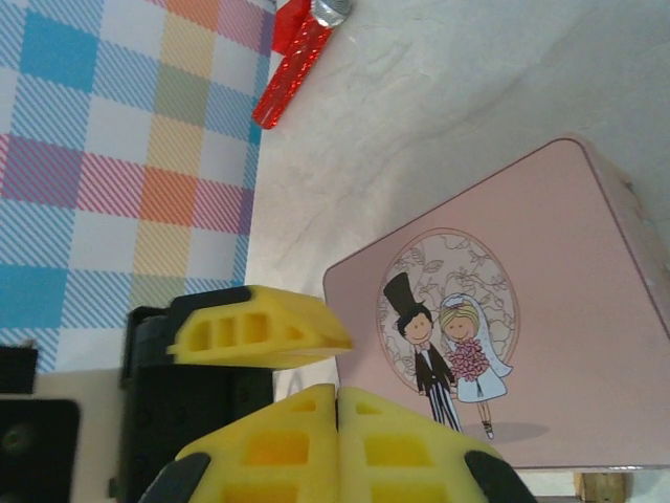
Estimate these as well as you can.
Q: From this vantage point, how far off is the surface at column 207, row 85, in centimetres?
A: Roughly 71.9 centimetres
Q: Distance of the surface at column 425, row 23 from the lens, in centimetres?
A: Roughly 44.2 centimetres
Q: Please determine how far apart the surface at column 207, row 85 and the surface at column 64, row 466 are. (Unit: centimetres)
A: Roughly 70.1 centimetres
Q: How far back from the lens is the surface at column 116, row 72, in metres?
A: Roughly 0.629 metres
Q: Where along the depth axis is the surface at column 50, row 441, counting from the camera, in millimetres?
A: Roughly 133 millimetres
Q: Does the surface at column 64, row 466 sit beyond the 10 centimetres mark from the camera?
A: Yes
